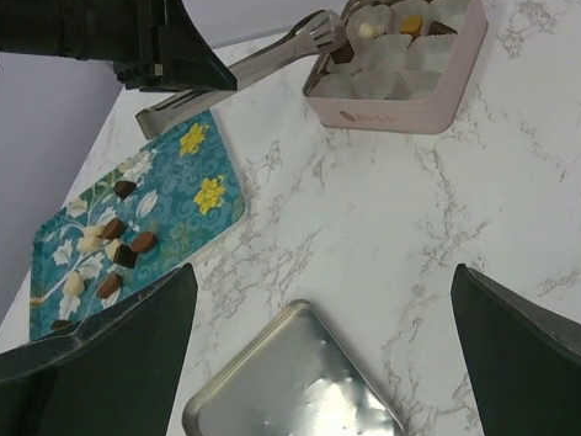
How much distance separates the camera from the pink square tin at (394, 113) (centimeters)? Return JSON.
=> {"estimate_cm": 53}
Estimate depth: the surface at (138, 403). Answer in centimeters. Return JSON.
=> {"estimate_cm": 11}
I need the actual distance from the teal flowered tray at (219, 163) to the surface at (181, 388), not the on-screen one. Answer in centimeters. Return JSON.
=> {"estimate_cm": 31}
Which object lies further away from the lens, the surface at (474, 83) or the teal flowered tray at (219, 163)? Return JSON.
=> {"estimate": "teal flowered tray at (219, 163)"}
